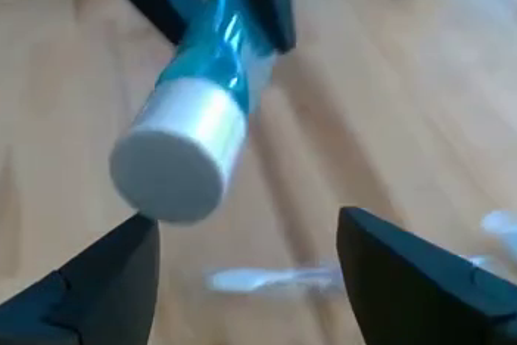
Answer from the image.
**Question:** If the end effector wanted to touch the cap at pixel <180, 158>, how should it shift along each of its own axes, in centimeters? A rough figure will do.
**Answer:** I can touch the cap at pixel <180, 158> with my fingertips by moving 2cm left, 2cm up and 2cm back.

